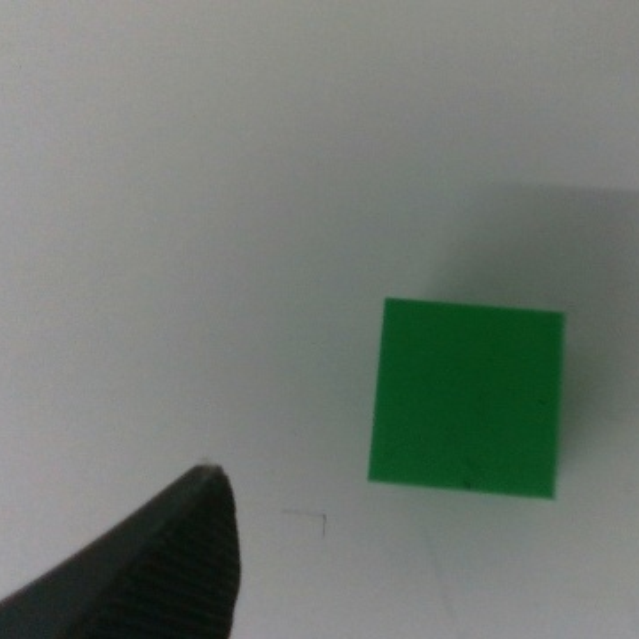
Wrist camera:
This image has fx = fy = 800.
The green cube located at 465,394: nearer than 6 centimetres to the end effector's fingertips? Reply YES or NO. NO.
